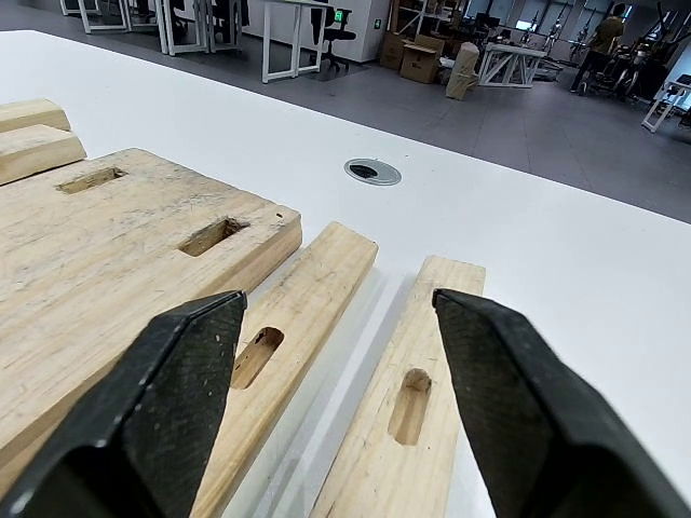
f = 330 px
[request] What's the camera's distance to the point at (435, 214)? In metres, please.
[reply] I'd say 0.284 m.
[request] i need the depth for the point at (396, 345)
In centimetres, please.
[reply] About 14.5 cm.
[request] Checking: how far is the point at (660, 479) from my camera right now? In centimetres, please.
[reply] About 4.2 cm.
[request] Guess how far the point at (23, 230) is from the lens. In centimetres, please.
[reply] About 15.0 cm.
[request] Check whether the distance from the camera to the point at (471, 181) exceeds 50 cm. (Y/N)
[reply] N
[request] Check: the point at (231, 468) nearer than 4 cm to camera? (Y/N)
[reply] N
